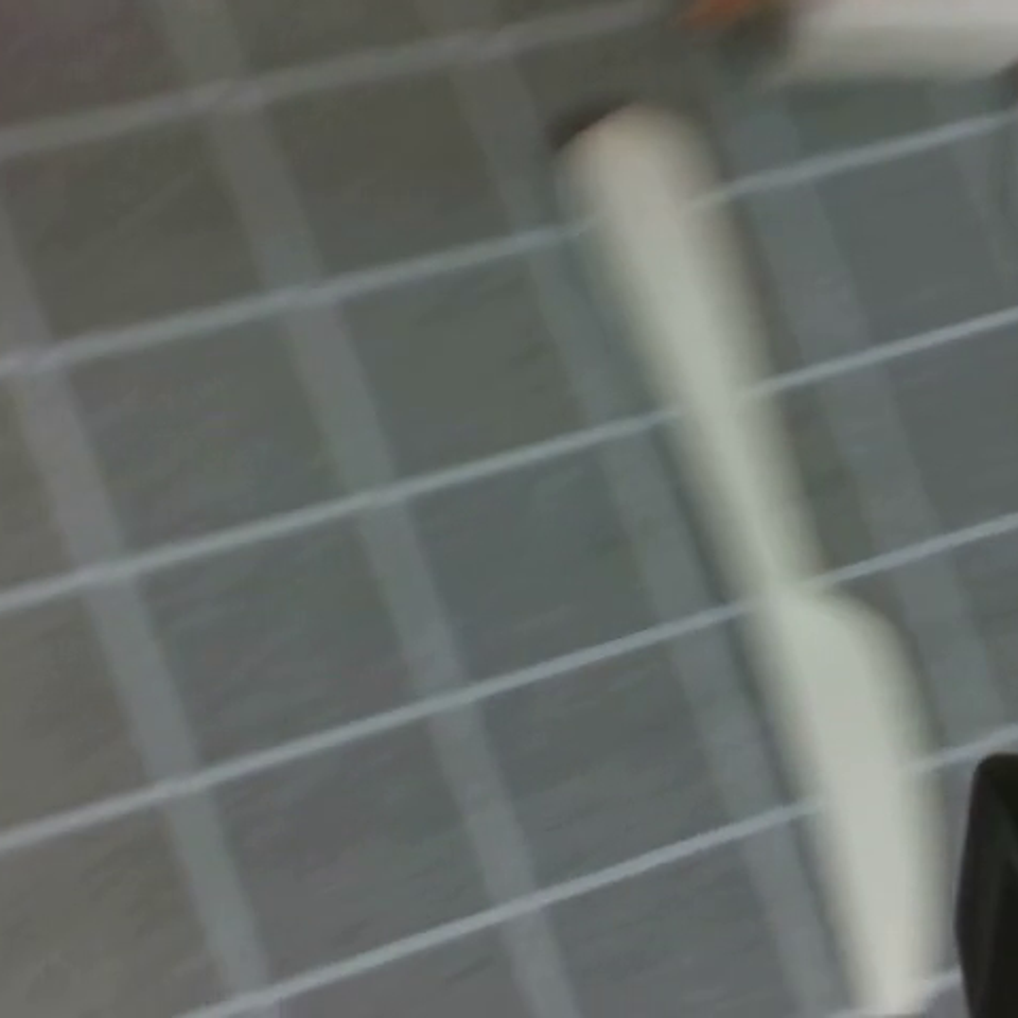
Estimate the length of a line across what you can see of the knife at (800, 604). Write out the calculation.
True size ~ 18.2 cm
Edge pixels: (626, 110), (931, 976)
Size in pixels = sqrt((931 - 626)**2 + (976 - 110)**2) = 918 px
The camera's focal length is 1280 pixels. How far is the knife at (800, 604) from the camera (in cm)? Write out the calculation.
Distance = focal length * true size / size in pixels = 1280 * 18.2 / 918 = 25.4 cm
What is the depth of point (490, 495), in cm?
24.5
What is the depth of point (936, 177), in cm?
27.5
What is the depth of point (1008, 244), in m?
0.276
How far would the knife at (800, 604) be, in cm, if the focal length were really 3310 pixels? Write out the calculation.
Distance = focal length * true size / size in pixels = 3310 * 18.2 / 918 = 65.6 cm
